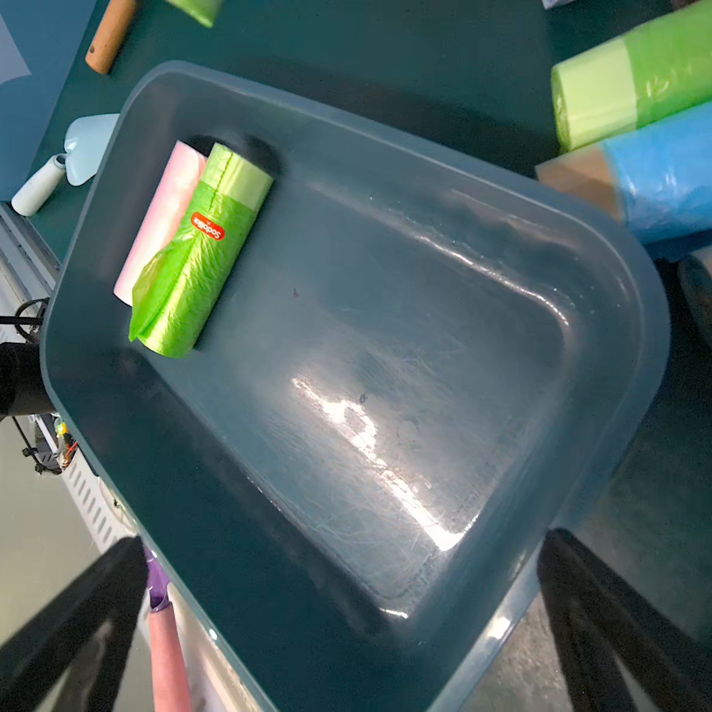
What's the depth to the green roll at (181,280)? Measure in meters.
approximately 0.284 meters

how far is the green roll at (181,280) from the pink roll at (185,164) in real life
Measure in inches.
approximately 3.4 inches

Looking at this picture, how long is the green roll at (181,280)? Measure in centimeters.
approximately 14.2 centimeters

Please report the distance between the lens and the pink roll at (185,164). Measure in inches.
approximately 11.9 inches

